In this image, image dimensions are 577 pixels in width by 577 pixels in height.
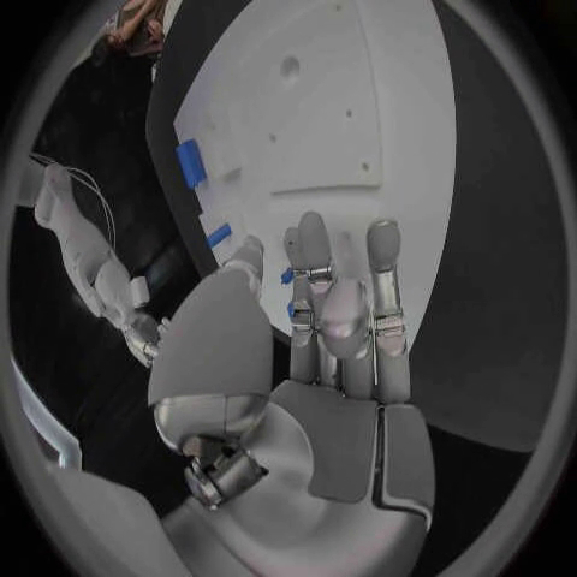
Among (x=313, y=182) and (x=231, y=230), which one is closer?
(x=313, y=182)

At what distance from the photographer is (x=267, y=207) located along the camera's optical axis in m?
0.171

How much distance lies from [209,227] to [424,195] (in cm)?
29.8

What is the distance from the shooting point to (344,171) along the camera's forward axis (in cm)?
10.7

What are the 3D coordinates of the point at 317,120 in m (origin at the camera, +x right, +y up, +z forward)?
(0.020, 0.100, 0.097)

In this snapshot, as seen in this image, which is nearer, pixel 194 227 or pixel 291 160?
pixel 291 160

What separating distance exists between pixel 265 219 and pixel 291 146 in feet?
0.253

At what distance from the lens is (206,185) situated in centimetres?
22.0

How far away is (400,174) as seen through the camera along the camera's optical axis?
9.0cm

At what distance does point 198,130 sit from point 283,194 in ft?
0.496

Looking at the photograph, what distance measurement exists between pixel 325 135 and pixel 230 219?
164 millimetres

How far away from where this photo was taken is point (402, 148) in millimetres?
81

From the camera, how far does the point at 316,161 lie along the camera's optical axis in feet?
0.376

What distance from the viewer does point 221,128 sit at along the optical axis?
139mm

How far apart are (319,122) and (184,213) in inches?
14.26

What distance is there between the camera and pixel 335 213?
0.431 ft

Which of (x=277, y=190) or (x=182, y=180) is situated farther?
(x=182, y=180)

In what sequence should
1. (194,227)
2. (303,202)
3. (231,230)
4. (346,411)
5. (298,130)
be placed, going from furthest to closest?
(194,227), (231,230), (303,202), (298,130), (346,411)

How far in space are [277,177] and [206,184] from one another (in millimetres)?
151

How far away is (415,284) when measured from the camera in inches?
4.75

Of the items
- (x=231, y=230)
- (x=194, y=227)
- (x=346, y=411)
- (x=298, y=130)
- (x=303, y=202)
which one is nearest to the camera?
(x=346, y=411)

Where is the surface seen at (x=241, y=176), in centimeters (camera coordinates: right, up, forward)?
(-5.9, 10.6, 17.0)

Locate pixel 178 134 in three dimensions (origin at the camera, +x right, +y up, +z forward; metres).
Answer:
(-0.193, 0.212, 0.192)
